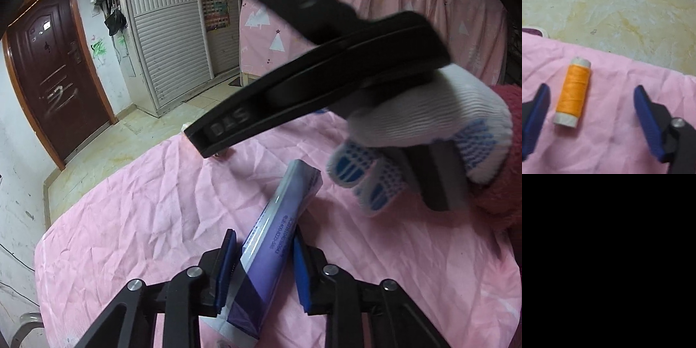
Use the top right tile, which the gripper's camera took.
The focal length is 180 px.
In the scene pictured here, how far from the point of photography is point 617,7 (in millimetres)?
1265

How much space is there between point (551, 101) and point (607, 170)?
7.1 cm

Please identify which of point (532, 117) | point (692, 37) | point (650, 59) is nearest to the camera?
point (532, 117)

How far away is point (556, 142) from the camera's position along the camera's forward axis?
12.7 centimetres

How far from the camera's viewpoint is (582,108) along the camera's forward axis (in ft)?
0.454

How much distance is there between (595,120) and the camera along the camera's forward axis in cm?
13.5

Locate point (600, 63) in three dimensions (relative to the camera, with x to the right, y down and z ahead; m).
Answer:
(-0.007, -0.021, 0.154)

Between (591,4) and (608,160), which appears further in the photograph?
(591,4)

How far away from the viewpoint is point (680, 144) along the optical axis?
0.073 m

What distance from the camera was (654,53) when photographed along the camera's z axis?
1.082 m

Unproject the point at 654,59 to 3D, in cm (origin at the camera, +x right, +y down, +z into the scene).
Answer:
(28.6, -16.3, 106.2)

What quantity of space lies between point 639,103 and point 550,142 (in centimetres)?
7.3

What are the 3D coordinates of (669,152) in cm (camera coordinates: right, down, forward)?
(2.8, 3.1, 7.4)

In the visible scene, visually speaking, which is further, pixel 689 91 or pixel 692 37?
pixel 692 37

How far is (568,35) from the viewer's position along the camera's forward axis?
113.1 cm

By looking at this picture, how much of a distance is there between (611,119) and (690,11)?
4.819 feet

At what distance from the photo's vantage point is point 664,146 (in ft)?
0.255

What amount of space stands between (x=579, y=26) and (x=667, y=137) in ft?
3.946

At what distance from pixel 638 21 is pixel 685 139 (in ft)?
4.070

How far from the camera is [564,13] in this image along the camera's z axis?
122.8 cm

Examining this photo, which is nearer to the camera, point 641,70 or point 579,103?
point 579,103

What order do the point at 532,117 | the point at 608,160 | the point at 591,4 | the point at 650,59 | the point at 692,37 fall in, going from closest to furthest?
the point at 532,117 → the point at 608,160 → the point at 650,59 → the point at 692,37 → the point at 591,4

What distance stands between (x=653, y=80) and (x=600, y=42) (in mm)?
1010
